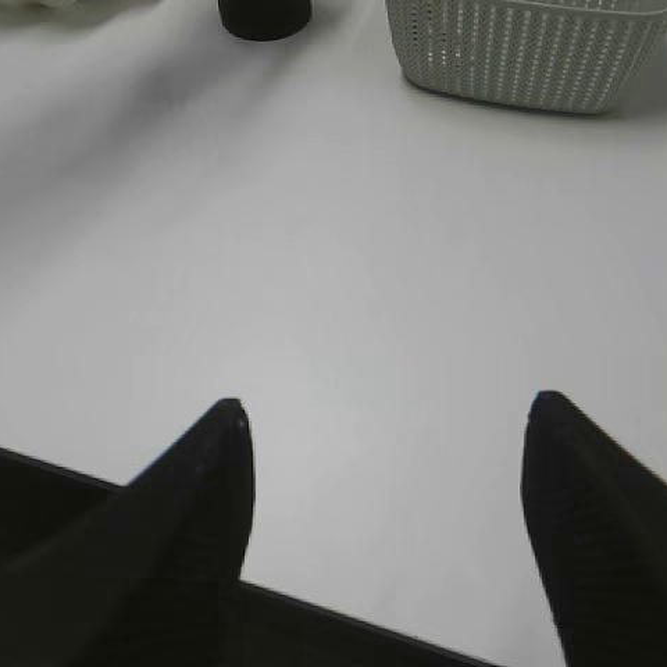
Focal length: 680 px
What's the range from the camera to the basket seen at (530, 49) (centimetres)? 46.5
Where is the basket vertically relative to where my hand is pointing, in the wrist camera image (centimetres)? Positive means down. -4.1
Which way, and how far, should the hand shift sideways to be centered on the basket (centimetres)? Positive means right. 10.1
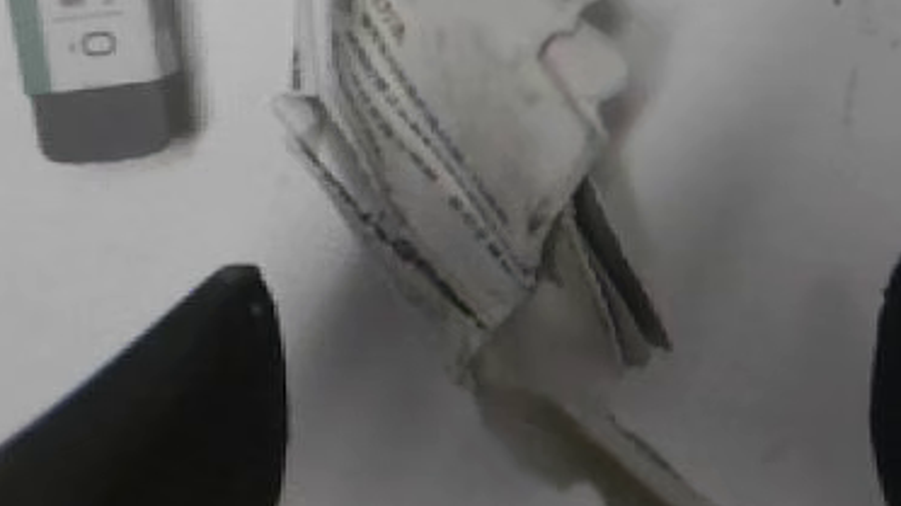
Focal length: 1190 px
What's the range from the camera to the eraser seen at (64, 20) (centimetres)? 13.5
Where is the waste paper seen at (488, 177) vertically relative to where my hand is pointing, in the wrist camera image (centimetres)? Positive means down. -0.6
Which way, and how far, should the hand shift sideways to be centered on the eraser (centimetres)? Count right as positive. -5.9
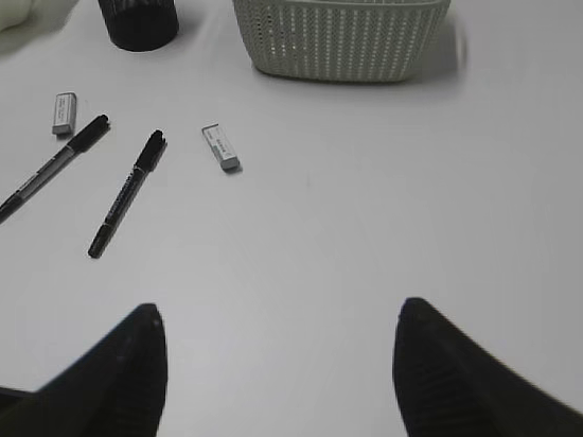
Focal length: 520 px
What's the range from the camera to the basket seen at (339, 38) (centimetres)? 47.5
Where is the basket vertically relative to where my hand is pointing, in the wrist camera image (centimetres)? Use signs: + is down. -3.9
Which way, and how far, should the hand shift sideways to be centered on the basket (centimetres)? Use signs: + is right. 5.9
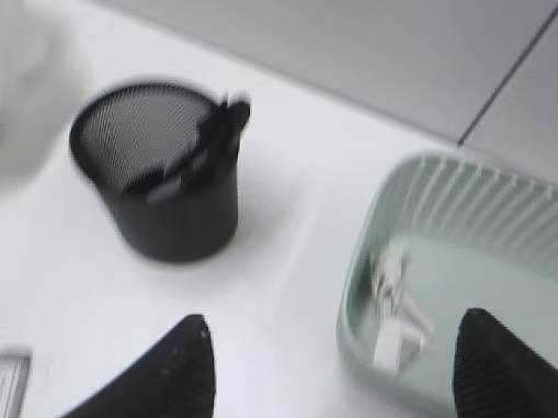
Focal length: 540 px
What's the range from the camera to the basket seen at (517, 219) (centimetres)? 35.5
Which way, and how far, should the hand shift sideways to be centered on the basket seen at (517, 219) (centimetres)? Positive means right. 12.2
